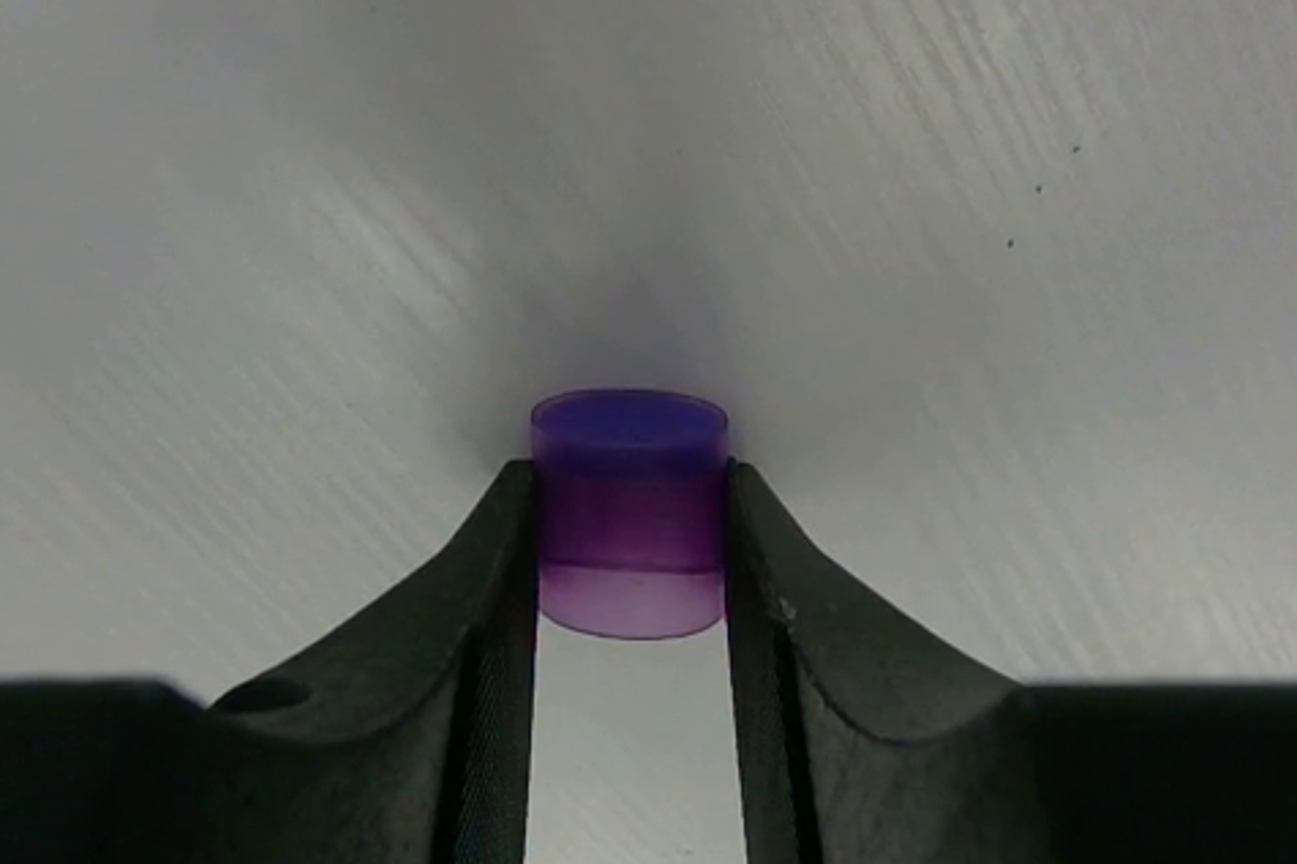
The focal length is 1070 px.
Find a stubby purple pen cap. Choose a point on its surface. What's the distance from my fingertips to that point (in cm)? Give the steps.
Where the fingertips would meet: at (631, 490), depth ≈ 14.9 cm
Stubby purple pen cap: at (630, 459), depth ≈ 13.6 cm
Forward = object depth - fingertip depth = 13.6 - 14.9 = -1.3 cm
Right of the fingertips ≈ 0.0 cm
Down from the fingertips ≈ -0.6 cm
Total distance = √(forward² + right² + down²) = √((-1.3)² + 0.0² + (-0.6)²) = 1.4 cm
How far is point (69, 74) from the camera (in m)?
0.13
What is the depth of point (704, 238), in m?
0.14
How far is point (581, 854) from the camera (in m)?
0.19
